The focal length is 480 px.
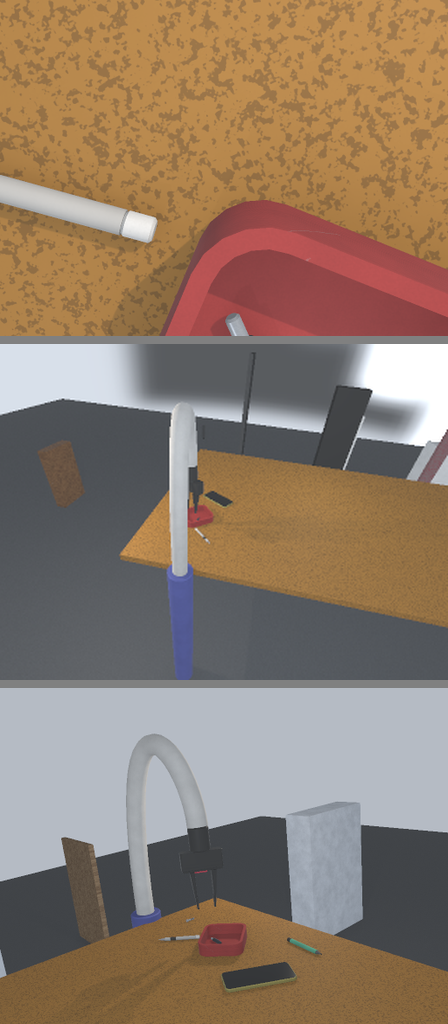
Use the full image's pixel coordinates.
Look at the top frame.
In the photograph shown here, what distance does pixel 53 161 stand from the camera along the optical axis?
0.545ft

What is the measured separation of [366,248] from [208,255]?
0.169ft

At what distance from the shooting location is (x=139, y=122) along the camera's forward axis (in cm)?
16.2

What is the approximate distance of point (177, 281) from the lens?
173mm

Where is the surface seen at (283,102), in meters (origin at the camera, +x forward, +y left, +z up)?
(0.159, -0.020, 0.022)

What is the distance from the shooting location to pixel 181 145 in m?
0.163

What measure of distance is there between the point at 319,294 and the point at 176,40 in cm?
10.1

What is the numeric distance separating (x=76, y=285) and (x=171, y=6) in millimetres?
104

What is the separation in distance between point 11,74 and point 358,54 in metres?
0.116

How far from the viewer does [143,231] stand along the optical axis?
0.527ft

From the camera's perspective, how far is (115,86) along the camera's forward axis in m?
0.160

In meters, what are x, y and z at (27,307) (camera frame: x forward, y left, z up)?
(0.178, 0.073, -0.051)

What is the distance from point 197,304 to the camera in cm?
14.2

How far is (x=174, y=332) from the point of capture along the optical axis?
14.4 centimetres

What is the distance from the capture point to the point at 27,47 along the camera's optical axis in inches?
6.24

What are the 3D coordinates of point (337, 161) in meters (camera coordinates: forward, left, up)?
(0.163, -0.039, 0.002)
